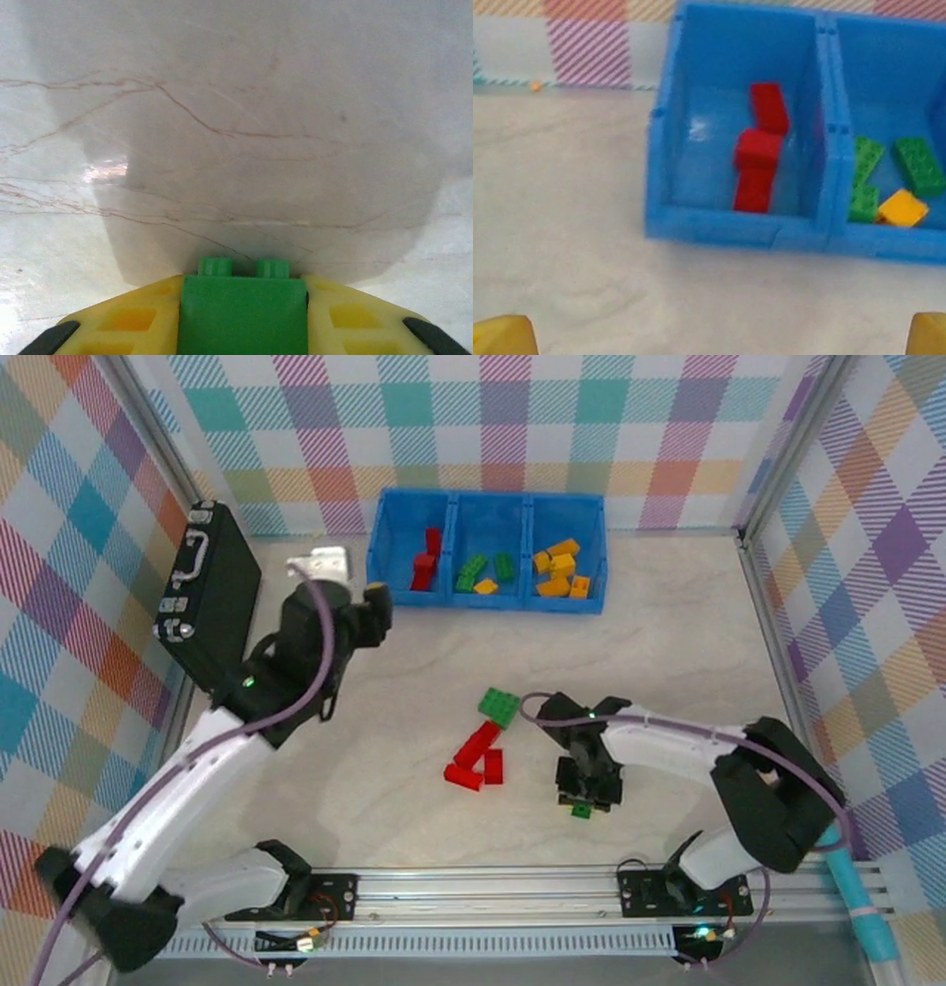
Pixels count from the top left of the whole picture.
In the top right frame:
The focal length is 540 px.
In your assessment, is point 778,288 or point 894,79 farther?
point 894,79

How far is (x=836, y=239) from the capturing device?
1.447ft

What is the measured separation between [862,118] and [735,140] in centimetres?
15.0

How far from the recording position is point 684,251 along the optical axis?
1.601ft

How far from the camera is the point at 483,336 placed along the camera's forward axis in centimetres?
8.3

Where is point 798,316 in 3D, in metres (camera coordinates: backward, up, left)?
(-0.455, -0.115, -0.074)

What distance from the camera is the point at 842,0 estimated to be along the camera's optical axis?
0.554 m

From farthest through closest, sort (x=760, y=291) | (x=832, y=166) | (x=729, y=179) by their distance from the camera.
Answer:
(x=729, y=179)
(x=760, y=291)
(x=832, y=166)

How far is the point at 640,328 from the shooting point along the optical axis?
1.449 ft

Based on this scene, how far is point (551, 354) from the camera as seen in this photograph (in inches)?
16.75

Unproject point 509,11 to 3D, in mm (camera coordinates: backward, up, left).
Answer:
(-563, 177, 213)

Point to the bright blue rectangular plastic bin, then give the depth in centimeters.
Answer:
(738,221), 44.7 centimeters

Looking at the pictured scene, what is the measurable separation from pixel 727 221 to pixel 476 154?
276 mm

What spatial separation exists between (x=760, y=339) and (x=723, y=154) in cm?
19.6

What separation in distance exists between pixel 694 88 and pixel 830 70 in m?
0.178

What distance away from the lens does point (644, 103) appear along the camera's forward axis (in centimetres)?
60.6

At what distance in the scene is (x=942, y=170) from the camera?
556 mm

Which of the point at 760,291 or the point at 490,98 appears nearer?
the point at 760,291
